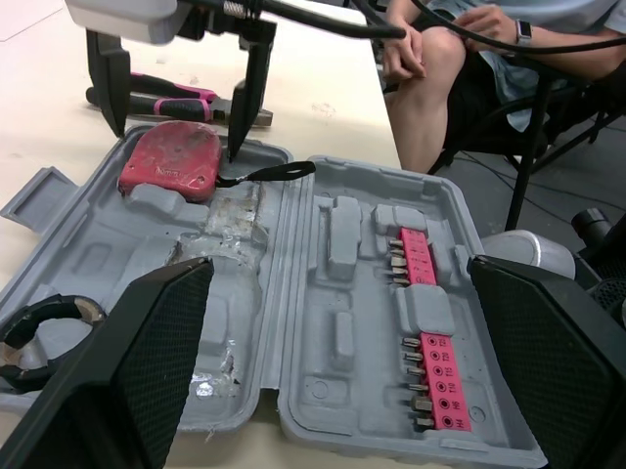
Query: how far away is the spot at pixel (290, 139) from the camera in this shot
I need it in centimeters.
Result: 33.9 cm
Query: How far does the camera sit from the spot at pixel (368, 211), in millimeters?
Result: 263 mm
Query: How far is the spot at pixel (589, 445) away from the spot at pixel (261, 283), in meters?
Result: 0.164 m
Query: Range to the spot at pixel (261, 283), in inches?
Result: 8.2 in
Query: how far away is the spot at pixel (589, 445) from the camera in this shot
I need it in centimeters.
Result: 6.0 cm
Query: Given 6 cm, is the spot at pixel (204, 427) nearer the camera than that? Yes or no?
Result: no
